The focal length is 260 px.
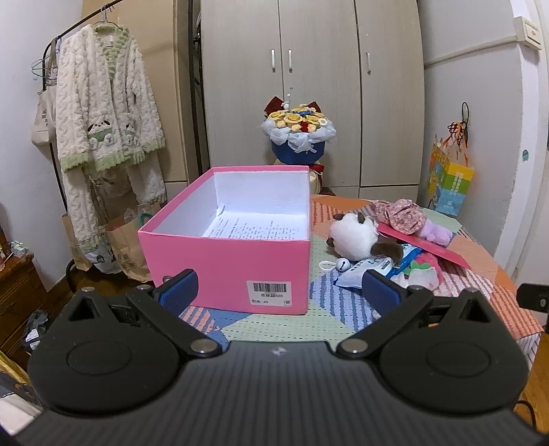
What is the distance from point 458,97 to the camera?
78.0 cm

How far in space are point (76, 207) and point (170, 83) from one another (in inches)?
29.15

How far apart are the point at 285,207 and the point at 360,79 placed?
0.82 m

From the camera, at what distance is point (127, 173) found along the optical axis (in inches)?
44.26

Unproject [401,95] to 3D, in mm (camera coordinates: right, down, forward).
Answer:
(587, -549, 1021)

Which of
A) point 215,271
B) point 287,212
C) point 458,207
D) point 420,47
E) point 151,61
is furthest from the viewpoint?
point 151,61

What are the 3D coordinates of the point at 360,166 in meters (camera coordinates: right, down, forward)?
(0.397, -0.213, 1.165)

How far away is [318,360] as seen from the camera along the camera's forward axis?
5.5cm

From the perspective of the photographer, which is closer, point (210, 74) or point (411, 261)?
point (411, 261)

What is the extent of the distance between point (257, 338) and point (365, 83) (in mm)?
1118

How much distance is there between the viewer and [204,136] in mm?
1181

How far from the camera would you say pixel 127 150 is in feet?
3.10

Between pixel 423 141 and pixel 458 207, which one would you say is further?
pixel 423 141

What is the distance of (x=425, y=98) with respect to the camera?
107.0 centimetres

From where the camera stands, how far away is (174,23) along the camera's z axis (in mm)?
958

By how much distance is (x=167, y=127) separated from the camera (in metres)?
1.18

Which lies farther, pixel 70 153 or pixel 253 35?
pixel 253 35

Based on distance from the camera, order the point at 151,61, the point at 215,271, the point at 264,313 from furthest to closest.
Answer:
the point at 151,61 → the point at 264,313 → the point at 215,271

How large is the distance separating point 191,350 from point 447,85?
1.26 meters

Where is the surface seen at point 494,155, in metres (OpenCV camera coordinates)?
(0.713, -0.183, 0.600)

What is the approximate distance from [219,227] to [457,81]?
1.06 metres

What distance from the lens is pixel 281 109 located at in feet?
3.01

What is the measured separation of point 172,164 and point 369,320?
1246 millimetres
